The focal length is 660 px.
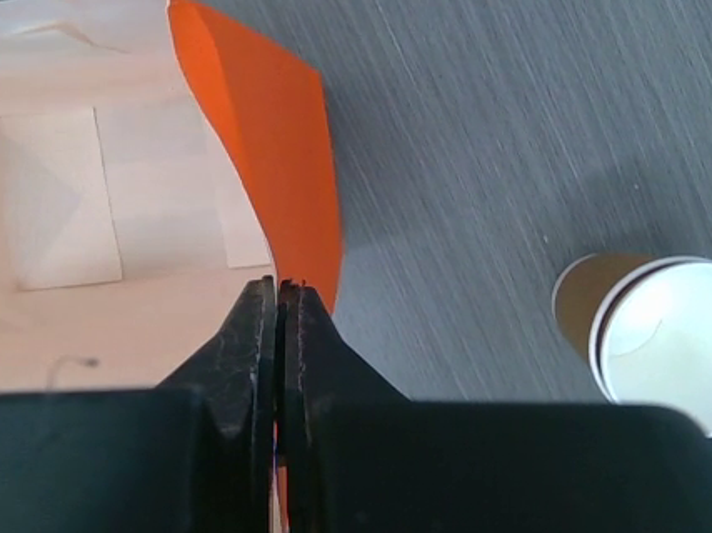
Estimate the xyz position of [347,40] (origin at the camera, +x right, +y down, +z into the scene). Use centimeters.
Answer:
(-0.5, -13.7, 38.7)

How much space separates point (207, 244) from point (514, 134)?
0.20m

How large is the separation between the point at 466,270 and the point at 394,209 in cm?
6.0

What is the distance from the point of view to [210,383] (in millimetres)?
86

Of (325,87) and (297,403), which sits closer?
(297,403)

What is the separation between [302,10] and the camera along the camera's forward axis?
1.252 ft

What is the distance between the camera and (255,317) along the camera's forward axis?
0.12 metres

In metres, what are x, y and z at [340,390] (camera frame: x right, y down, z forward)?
(-0.002, 0.016, 0.086)

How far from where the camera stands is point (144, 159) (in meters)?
0.36

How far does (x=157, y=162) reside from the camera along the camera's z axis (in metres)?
0.36

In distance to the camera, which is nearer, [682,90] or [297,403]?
[297,403]

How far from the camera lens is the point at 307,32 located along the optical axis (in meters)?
0.38

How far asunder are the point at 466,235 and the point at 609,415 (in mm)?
386

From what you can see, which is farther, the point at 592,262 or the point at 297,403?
the point at 592,262

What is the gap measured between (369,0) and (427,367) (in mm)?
232

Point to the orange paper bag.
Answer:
(279, 154)

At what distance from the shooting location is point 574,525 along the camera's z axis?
3.2cm

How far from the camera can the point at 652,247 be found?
16.82 inches
